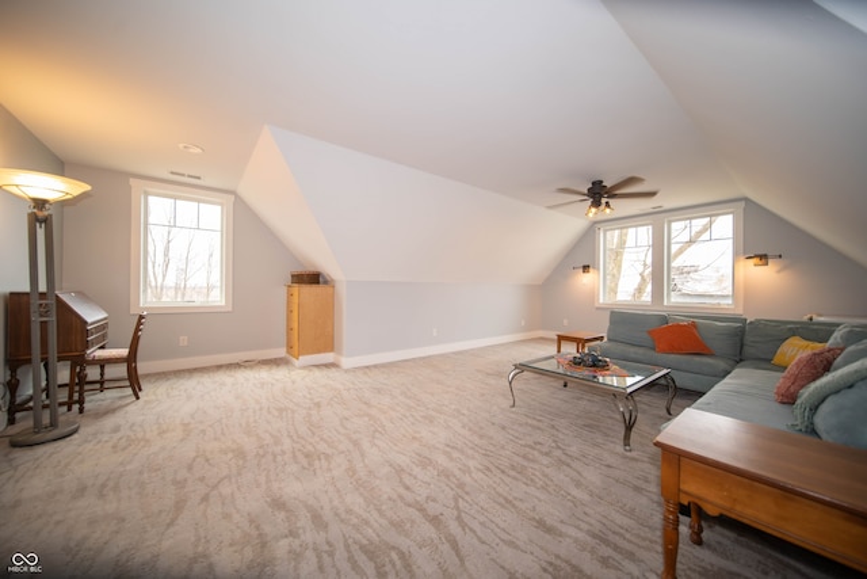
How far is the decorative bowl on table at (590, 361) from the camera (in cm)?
295.8
